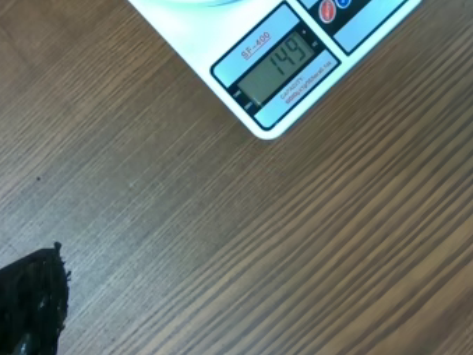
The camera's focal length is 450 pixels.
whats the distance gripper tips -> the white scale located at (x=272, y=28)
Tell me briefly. My estimate: 0.217 metres.
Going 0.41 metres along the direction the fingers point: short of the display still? No.
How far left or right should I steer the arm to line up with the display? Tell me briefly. That's 0.002 metres right.
